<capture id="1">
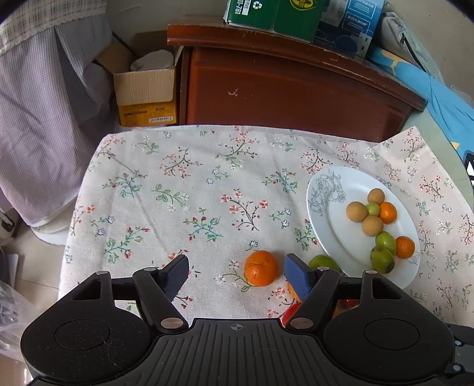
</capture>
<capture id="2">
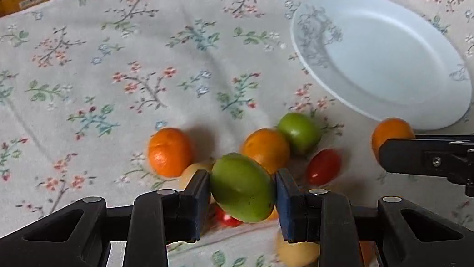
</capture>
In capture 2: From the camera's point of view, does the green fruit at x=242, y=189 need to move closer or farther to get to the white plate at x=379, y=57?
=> Farther
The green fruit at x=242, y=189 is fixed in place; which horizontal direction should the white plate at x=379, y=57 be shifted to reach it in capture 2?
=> Left
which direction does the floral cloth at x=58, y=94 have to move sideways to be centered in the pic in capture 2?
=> Right
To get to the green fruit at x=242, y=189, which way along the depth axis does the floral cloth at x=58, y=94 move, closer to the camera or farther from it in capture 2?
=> Closer
